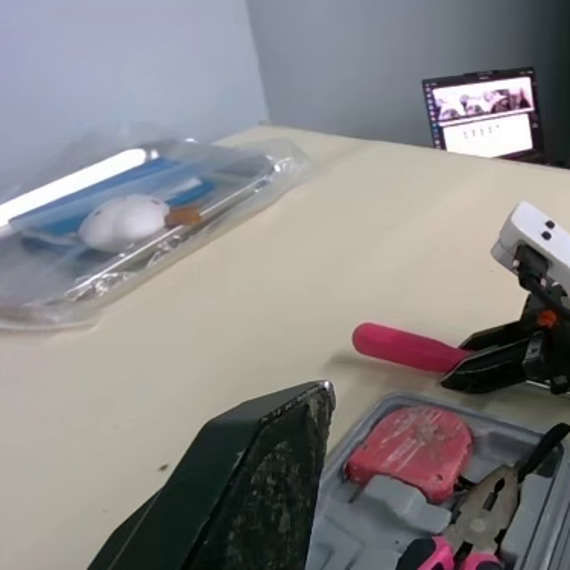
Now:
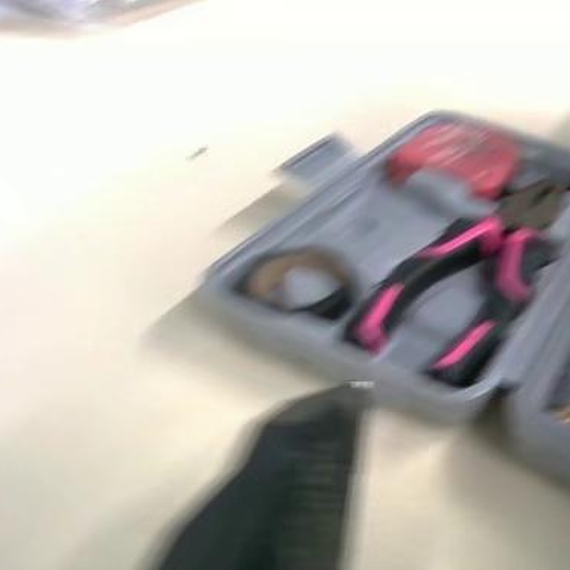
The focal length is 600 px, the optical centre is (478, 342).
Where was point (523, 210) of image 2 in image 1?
[476, 519]
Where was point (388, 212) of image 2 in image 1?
[345, 531]
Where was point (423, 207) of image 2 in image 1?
[379, 521]
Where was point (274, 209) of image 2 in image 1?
hidden
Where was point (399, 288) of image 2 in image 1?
out of view
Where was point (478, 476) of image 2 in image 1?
out of view
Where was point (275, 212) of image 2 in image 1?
hidden
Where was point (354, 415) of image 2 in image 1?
on the gripper
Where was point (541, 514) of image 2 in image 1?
out of view
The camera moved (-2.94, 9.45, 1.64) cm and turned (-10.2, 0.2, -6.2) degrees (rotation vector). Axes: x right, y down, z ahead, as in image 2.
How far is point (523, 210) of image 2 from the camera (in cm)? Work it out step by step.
Same point in image 1: (476, 519)
Lens distortion: small
Without the rotation = (476, 519) rotated by (10.2, -0.2, 6.2) degrees = (461, 406)
Parallax in y = 406 - 210 = 196 px
Pixels from centre = 406 - 342 = 64 px
Depth = (focal length * move down - pixels from centre * move ahead) / parallax = (600 * 9.45 - 64 * 1.64) / 196 = (5670 - 104.96) / 196 = 5565.04 / 196 = 28.4 cm
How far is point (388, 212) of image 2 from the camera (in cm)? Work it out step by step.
Same point in image 1: (345, 531)
Lens distortion: small
Without the rotation = (345, 531) rotated by (10.2, -0.2, 6.2) degrees = (334, 404)
Parallax in y = 404 - 212 = 192 px
Pixels from centre = 404 - 342 = 62 px
Depth = (focal length * move down - pixels from centre * move ahead) / parallax = (600 * 9.45 - 62 * 1.64) / 192 = (5670 - 101.68) / 192 = 5568.32 / 192 = 29.0 cm
